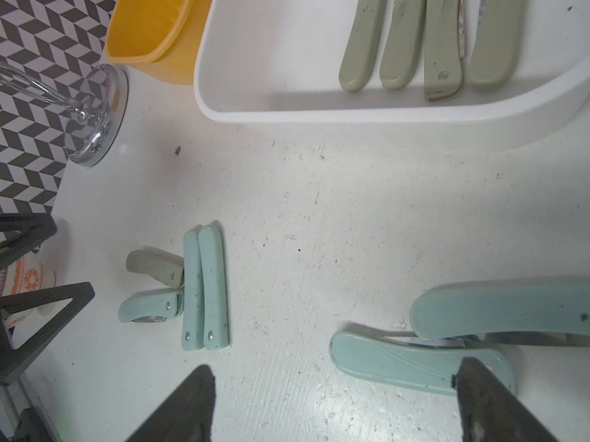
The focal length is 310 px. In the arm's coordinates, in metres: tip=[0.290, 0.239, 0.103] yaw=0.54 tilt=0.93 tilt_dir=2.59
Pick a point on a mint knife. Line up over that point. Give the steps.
Mint knife: pixel (403, 362)
Where the gripper would land: (409, 353)
Offset right in the picture ≈ -0.004 m
Offset up in the picture ≈ -0.005 m
Picture right, in the arm's axes = (cos(yaw), sin(yaw)) = (cos(0.54), sin(0.54)) = (0.858, 0.514)
Picture up, in the arm's axes = (-sin(yaw), cos(yaw)) = (-0.514, 0.858)
Move = offset right × picture right + offset up × picture up = -0.004 × (0.858, 0.514) + (-0.005) × (-0.514, 0.858) = (-0.001, -0.006) m
New position = tip + move = (0.290, 0.239) + (-0.001, -0.006) = (0.289, 0.233) m
Distance to move = √((-0.001)² + (-0.006)²) = 0.006 m
Lined up already (within 0.02 m)? 0.006 < 0.02, so yes
